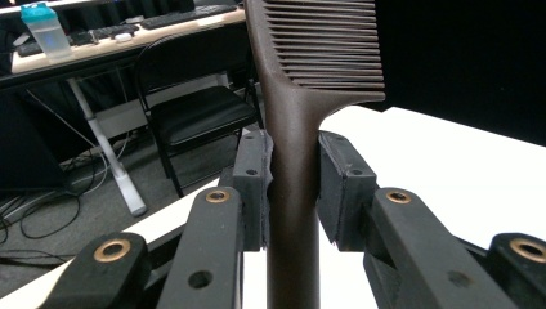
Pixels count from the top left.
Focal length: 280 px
Give the pixel coordinates of a dark brown plastic comb.
=> <292, 147>
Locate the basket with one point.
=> Not in frame
Please compute the straight-line distance between the spot at <486, 178> and the spot at <310, 157>. (Unit: feet) Digits only.
=> 1.3
